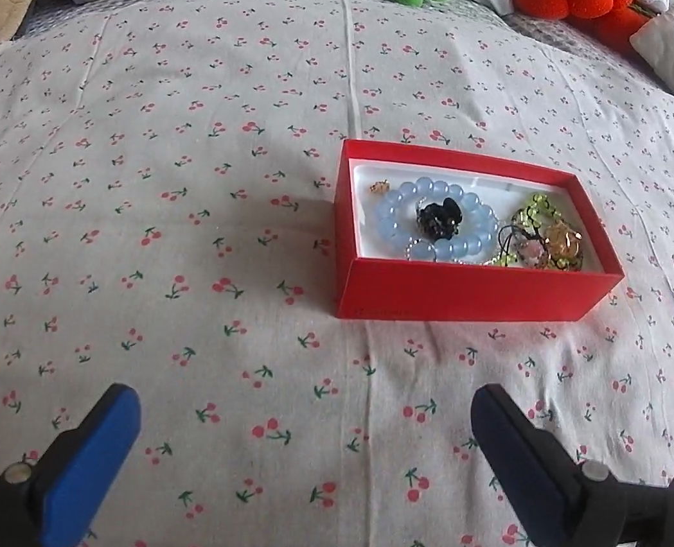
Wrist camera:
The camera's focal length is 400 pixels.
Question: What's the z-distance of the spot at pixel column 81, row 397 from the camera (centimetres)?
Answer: 16.8 cm

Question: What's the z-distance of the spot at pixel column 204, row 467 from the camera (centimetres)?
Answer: 16.3 cm

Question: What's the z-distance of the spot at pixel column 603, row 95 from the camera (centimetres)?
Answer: 42.5 cm

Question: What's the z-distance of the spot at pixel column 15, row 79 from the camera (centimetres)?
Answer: 33.4 cm

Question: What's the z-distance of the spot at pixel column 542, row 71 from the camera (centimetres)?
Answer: 41.0 cm

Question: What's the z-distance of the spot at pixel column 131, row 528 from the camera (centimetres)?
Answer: 13.8 cm

